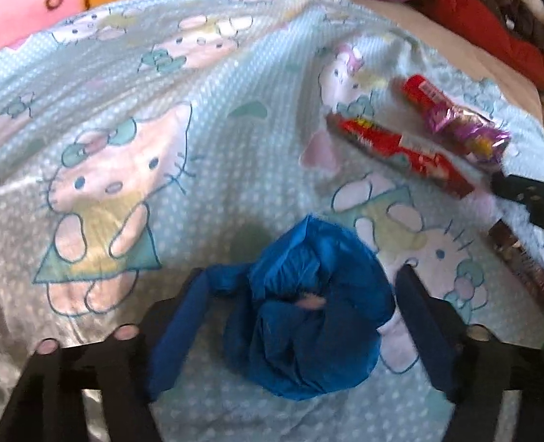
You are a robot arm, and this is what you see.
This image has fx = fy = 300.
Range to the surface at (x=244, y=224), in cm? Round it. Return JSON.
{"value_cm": 15}
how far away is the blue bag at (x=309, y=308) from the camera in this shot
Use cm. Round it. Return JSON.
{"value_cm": 11}
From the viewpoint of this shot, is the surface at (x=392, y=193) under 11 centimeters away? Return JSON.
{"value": false}
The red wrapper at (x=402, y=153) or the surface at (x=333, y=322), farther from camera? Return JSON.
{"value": "red wrapper at (x=402, y=153)"}
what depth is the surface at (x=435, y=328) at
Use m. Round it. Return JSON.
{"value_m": 0.07}
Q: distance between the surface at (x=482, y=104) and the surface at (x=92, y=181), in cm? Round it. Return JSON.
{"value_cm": 40}
